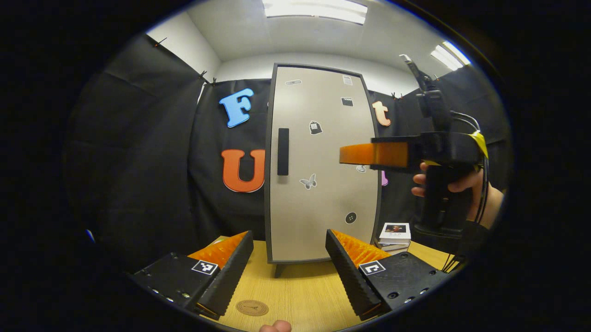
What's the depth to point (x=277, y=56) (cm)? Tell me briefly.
Point (x=277, y=56) sits 138.8 centimetres from the camera.

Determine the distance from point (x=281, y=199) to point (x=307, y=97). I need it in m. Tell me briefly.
distance from point (x=281, y=199) to point (x=307, y=97) is roughly 0.376 metres

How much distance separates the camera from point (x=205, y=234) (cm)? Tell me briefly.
Point (x=205, y=234) has a depth from the camera of 76.9 centimetres.

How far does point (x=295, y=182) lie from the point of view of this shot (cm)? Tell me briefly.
The depth of point (x=295, y=182) is 40.3 centimetres.

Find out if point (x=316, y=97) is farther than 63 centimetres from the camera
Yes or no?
No

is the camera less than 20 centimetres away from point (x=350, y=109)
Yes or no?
No

